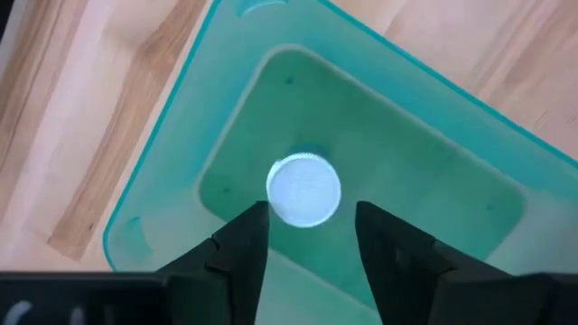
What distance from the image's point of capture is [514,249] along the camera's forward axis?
6.77 inches

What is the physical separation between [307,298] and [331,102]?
125 mm

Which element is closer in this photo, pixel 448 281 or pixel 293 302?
pixel 448 281

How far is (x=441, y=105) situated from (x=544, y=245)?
0.343 feet

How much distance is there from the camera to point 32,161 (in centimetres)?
19.0

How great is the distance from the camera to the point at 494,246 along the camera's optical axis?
17.3cm

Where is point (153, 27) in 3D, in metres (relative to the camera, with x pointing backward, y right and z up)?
(-0.165, -0.078, 0.078)

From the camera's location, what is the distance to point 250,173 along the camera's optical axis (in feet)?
0.585

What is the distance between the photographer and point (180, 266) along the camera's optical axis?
61 mm

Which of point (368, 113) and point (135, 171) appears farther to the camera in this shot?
point (135, 171)

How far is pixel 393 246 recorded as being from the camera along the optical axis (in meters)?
0.077

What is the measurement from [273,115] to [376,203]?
8.0 centimetres

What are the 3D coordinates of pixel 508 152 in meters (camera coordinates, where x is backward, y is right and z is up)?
(-0.161, 0.121, 0.007)

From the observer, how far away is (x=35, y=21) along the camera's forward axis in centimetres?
16.8

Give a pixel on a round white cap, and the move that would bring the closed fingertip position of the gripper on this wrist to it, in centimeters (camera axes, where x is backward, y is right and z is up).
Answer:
[303, 189], offset (0.3, -0.5, 1.0)

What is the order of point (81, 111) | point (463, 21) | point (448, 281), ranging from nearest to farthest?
point (448, 281), point (463, 21), point (81, 111)

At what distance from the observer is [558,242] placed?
16.9 cm

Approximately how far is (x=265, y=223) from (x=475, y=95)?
0.138 m
